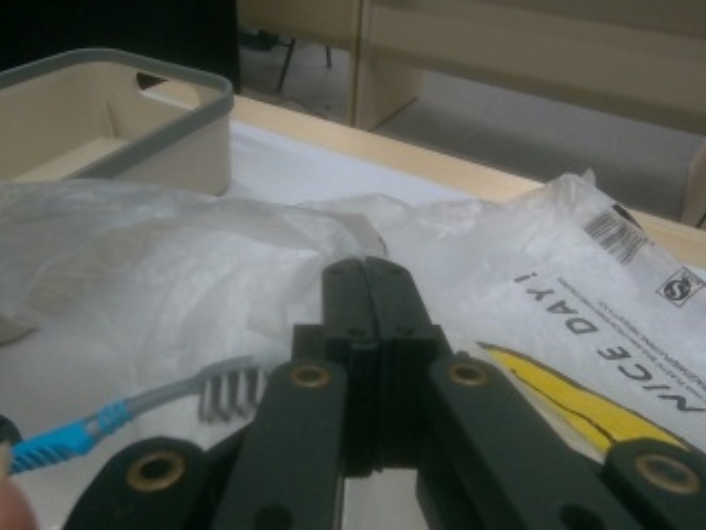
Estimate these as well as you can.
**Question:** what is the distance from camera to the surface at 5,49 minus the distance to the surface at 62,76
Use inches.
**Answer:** 20.7 inches

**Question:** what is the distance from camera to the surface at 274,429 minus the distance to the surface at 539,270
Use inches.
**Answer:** -10.1 inches

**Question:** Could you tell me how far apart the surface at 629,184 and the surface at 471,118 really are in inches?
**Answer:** 28.2 inches

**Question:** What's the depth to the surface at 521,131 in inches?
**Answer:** 85.2 inches

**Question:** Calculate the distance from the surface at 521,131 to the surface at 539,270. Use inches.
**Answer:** 80.2 inches

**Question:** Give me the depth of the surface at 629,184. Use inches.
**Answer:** 74.5 inches

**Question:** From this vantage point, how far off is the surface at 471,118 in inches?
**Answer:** 88.0 inches

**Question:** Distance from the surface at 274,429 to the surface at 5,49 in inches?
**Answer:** 49.0 inches

